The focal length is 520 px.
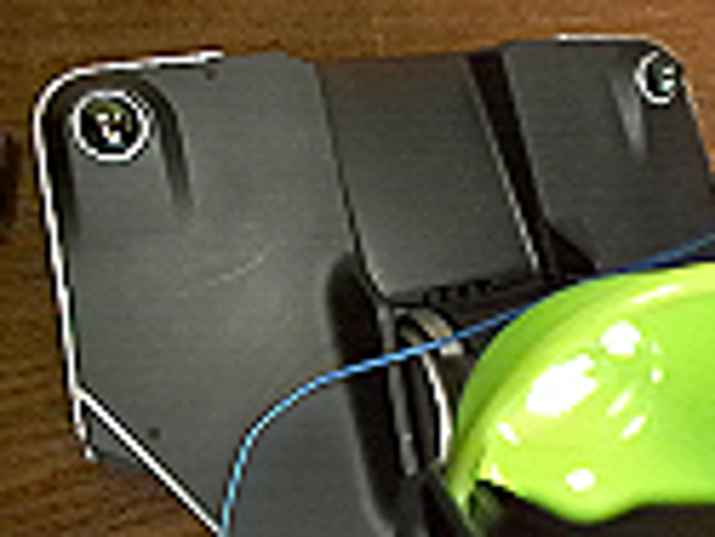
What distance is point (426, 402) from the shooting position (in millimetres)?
353

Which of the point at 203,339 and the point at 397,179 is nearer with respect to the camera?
the point at 203,339

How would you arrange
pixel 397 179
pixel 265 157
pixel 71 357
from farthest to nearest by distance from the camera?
1. pixel 397 179
2. pixel 265 157
3. pixel 71 357

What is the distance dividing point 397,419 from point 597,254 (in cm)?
27.9

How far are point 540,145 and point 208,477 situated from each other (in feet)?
1.37

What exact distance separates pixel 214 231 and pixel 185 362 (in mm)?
104

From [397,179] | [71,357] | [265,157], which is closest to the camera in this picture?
[71,357]

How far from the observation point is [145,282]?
1.286 feet

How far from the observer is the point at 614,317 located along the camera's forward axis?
11.3 centimetres

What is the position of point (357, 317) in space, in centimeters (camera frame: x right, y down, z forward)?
(0.0, 3.8, 40.1)

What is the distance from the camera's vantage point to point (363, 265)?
16.52 inches

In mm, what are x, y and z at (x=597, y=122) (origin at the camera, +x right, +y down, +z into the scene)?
(247, -151, 536)

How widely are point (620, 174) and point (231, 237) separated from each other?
0.40 m

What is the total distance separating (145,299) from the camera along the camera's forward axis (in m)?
0.39

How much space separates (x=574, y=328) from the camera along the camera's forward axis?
0.384ft

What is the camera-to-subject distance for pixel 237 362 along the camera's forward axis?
0.39 m

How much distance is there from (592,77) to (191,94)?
0.40 meters

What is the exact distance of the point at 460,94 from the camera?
0.54m

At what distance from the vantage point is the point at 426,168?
0.51 m

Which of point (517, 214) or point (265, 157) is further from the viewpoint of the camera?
point (517, 214)

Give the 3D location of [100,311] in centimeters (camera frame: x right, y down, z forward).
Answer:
(-19.0, 3.2, 38.2)

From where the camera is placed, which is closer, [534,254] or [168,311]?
[168,311]
